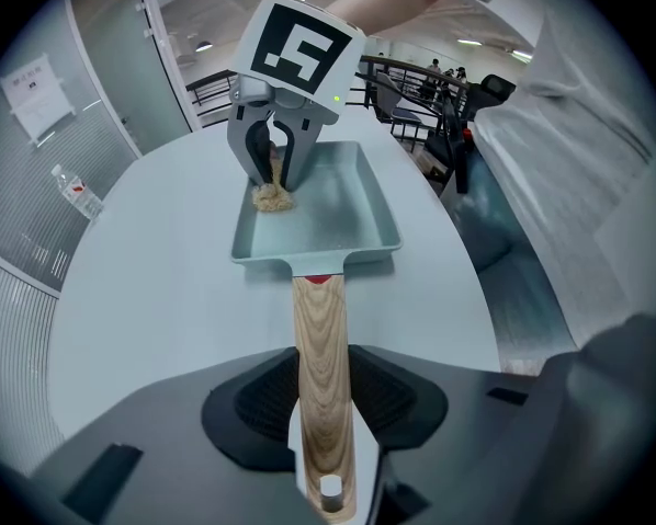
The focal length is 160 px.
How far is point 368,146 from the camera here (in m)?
0.298

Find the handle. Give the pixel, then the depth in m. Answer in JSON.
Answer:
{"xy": [318, 327], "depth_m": 0.107}

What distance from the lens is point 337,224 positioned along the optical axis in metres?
0.204

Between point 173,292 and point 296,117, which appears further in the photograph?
point 173,292

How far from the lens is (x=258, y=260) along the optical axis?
14.3cm

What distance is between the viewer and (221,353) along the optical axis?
0.134m

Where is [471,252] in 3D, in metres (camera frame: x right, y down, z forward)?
(0.286, -0.021, 0.272)

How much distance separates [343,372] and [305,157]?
214mm

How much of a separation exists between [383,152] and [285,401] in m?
0.394

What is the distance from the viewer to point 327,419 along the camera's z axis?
0.258ft

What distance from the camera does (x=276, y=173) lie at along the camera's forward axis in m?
0.204

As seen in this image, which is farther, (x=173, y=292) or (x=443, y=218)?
(x=443, y=218)

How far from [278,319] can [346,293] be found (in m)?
0.073

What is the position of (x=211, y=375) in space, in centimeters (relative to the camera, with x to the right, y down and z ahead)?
(-11.4, 11.0, 12.1)

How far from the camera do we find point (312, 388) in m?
0.090

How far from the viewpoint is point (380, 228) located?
0.193 metres

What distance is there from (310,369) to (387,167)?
321 mm

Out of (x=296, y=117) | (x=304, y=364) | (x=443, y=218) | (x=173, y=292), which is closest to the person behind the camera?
(x=304, y=364)
